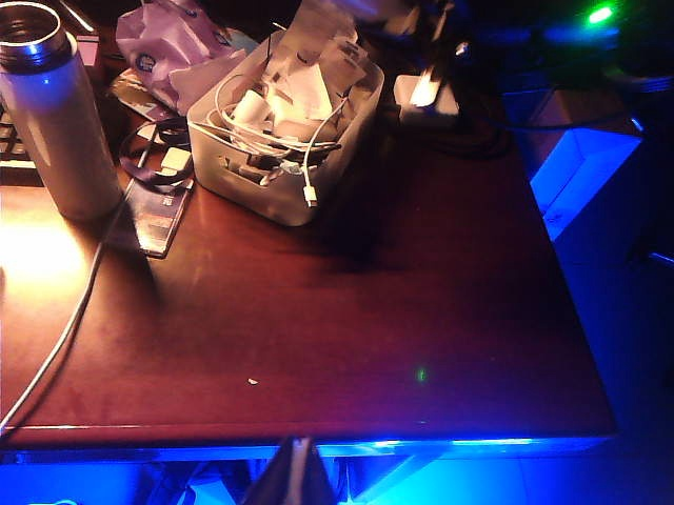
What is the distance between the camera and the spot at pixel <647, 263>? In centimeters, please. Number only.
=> 167.0
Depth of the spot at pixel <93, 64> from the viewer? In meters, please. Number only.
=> 0.557
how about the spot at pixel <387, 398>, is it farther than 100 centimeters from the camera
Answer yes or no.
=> no
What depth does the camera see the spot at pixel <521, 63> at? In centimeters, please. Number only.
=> 77.8
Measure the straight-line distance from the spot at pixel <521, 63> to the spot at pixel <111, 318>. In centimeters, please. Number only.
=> 70.6
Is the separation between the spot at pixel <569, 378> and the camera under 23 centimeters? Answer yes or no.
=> no
